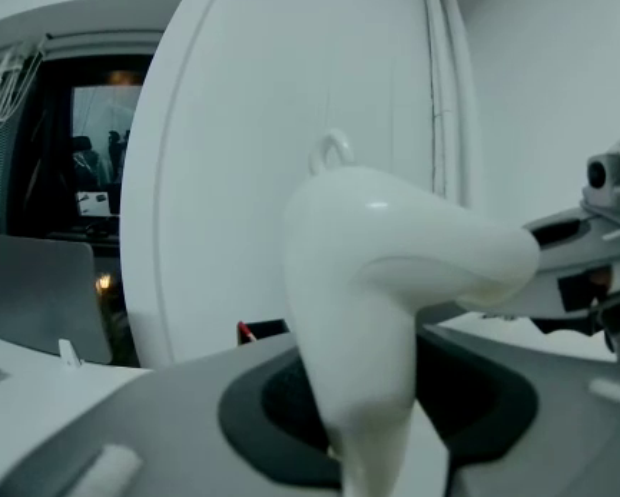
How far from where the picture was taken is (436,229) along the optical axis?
58mm

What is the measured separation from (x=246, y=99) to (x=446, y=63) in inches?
35.57

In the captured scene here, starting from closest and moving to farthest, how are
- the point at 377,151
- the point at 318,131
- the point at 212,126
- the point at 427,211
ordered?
the point at 427,211, the point at 212,126, the point at 318,131, the point at 377,151

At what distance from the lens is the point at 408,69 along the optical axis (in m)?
0.680

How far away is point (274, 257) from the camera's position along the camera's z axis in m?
0.636

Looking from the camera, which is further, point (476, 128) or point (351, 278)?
point (476, 128)

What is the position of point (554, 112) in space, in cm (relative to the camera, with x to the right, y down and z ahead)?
(94.3, -52.9, 39.5)

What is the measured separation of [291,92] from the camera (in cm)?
57.7

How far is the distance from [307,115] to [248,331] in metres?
0.602

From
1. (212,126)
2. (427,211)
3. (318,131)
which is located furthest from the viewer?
(318,131)

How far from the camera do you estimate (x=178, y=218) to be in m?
0.548

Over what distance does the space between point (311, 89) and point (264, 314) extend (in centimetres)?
70.9

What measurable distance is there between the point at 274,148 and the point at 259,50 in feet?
1.088

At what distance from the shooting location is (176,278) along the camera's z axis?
0.566 m

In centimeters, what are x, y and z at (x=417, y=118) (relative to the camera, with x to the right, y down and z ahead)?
(42.9, -54.8, 72.3)

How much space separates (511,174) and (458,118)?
405 millimetres

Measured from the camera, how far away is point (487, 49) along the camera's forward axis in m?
0.590

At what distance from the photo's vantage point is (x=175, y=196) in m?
0.538

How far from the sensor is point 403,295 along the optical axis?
67 millimetres

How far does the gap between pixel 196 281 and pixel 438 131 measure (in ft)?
3.375

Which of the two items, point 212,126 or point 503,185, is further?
point 503,185

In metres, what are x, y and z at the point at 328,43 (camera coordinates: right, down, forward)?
(0.022, -0.724, 0.576)
